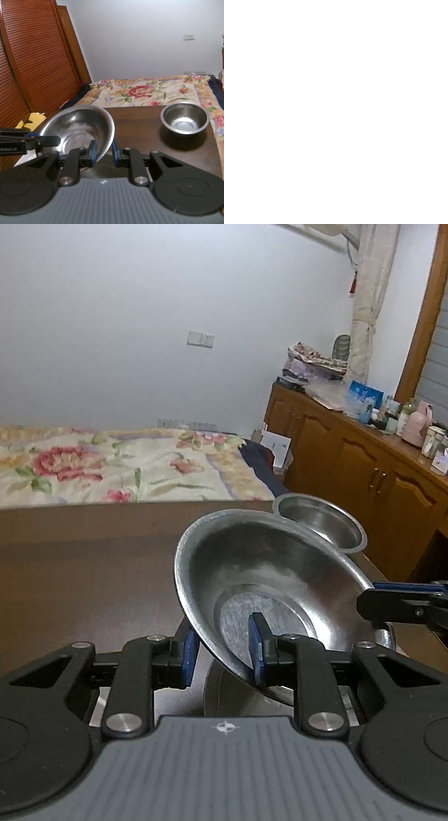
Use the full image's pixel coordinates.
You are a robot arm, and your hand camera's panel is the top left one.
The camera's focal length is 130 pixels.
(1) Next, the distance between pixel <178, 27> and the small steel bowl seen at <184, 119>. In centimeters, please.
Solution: My estimate is 185.1 cm.
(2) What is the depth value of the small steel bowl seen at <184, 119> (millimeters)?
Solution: It's 308 mm away.
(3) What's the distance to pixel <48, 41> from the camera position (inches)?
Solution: Estimated at 39.7 in.
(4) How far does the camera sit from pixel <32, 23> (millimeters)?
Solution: Roughly 796 mm from the viewpoint.
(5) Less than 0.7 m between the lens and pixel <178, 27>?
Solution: no
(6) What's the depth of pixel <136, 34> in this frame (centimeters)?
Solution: The camera is 170.6 cm from pixel <136, 34>.
